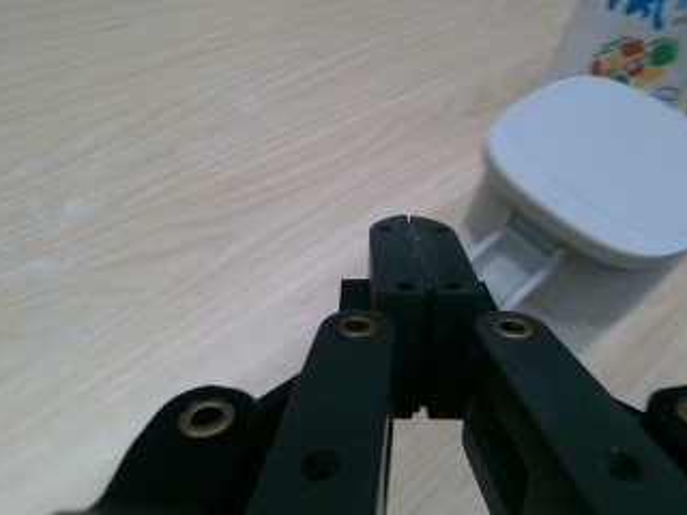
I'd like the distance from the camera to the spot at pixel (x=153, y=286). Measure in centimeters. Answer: About 23.9 cm
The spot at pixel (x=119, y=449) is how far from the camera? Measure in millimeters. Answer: About 192 mm
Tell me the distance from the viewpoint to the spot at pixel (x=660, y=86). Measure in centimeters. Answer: About 28.6 cm
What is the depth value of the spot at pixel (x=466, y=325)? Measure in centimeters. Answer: About 8.3 cm
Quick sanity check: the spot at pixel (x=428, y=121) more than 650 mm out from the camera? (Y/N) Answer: N
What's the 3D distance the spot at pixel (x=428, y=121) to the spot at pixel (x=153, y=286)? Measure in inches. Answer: About 8.6 in
